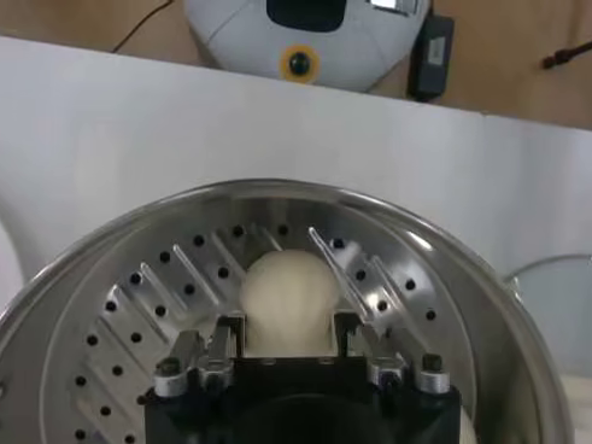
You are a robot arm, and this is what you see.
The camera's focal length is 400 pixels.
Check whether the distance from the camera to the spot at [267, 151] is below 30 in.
yes

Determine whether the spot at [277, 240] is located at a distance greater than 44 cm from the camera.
no

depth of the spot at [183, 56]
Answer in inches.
approximately 41.2 in

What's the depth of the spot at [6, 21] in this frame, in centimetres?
approximately 98.0 cm

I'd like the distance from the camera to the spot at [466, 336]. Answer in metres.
approximately 0.260 m

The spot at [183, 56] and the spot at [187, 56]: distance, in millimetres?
approximately 10 mm

